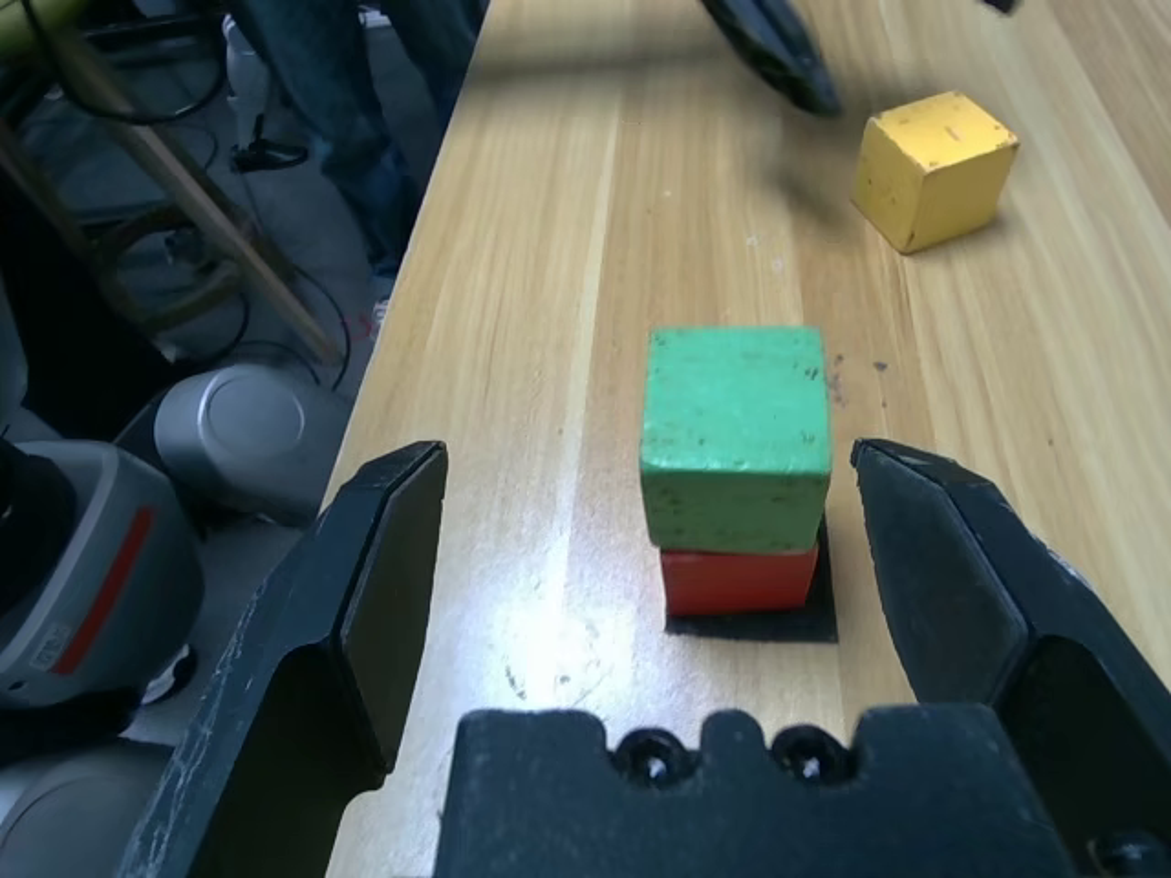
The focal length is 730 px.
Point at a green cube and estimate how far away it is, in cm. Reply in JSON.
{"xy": [738, 456], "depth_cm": 14.6}
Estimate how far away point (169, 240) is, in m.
1.568
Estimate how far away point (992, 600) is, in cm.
8.2
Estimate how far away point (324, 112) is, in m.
1.014
